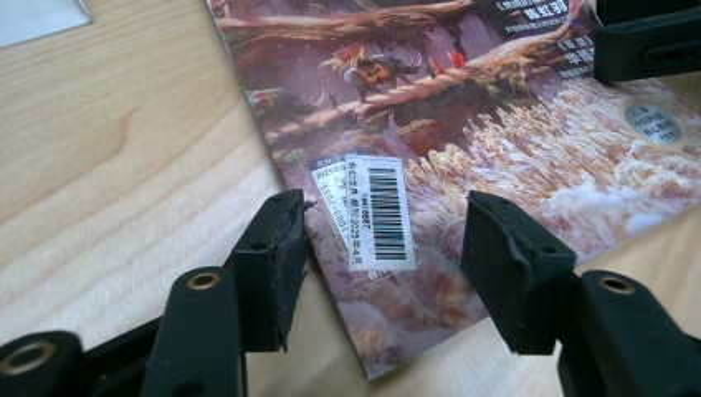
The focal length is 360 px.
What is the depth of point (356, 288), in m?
0.094
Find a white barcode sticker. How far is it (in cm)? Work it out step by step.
Location: (381, 242)
Edges: (349, 213), (407, 210)
Span in the image = √((407 − 349)² + (213 − 210)²) = 58 px
Actual span ≈ 1.6 cm
Depth = focal length × actual span ÷ span in the image = 360 × 1.6 ÷ 58 = 9.9 cm
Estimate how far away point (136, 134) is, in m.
0.118
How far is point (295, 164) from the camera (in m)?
0.103
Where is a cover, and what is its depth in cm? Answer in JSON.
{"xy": [448, 86], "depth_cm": 13.9}
